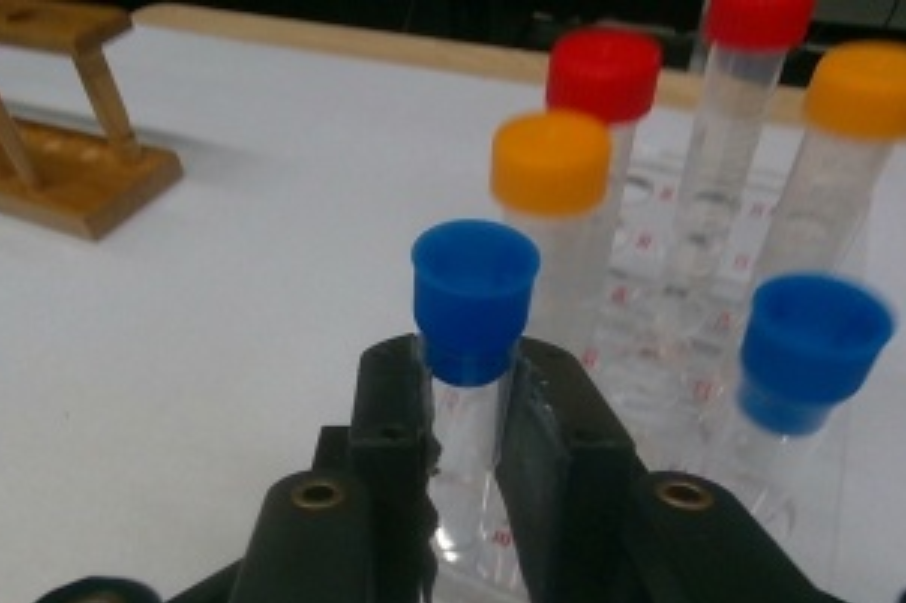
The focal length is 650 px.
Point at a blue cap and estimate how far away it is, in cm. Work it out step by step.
Location: (475, 259)
Opposite edges: (475, 220), (475, 385)
Span in pixels = 385 − 220 = 165 px
True span ≈ 2.0 cm
Distance = focal length × true span / span in pixels = 650 × 2.0 / 165 = 7.9 cm
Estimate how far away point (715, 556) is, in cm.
6.1
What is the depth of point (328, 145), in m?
0.37
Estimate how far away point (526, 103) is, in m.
0.39
